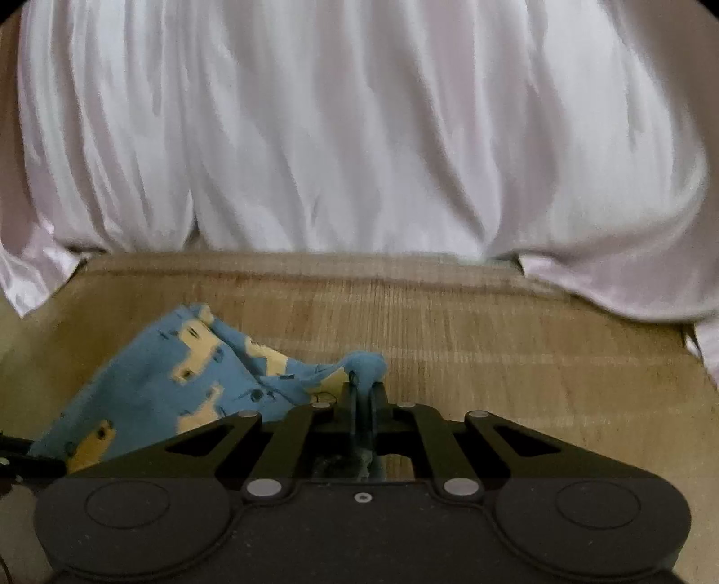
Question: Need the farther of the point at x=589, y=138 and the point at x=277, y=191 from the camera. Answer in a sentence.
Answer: The point at x=277, y=191 lies farther out.

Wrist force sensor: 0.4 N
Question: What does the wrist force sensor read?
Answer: The wrist force sensor reads 0.4 N.

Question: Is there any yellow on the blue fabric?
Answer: Yes, yellow patches.

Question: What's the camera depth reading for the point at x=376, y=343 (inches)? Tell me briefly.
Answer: Maybe 10.9 inches.

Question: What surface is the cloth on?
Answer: A tan woven mat

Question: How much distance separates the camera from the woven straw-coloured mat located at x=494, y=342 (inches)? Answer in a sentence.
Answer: The woven straw-coloured mat located at x=494, y=342 sits about 11.0 inches away.

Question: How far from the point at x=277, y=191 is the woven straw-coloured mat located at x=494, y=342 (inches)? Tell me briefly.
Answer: Looks like 10.7 inches.

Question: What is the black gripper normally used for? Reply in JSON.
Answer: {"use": "grasping and holding objects"}

